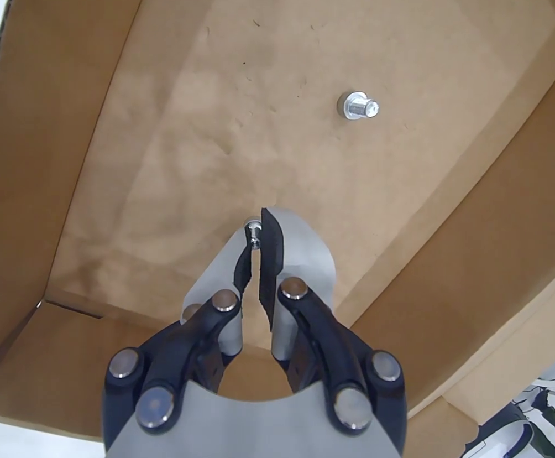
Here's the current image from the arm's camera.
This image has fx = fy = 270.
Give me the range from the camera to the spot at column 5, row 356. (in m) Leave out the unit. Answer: 0.11
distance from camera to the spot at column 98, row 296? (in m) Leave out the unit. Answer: 0.15
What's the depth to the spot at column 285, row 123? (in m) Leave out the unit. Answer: 0.13
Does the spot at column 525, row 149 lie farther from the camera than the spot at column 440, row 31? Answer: Yes.
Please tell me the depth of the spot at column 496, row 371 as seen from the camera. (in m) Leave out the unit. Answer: 0.30
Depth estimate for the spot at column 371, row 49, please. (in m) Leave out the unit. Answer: 0.12
